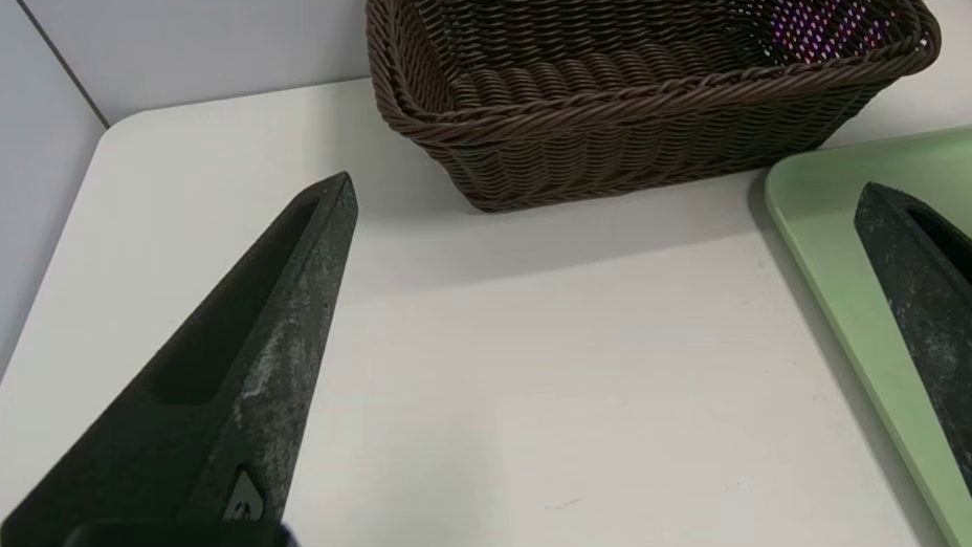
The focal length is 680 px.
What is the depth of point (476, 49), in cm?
48.5
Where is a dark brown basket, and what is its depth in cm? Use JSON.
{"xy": [624, 46], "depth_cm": 50.2}
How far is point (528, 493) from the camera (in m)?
0.298
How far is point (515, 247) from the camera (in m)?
0.394
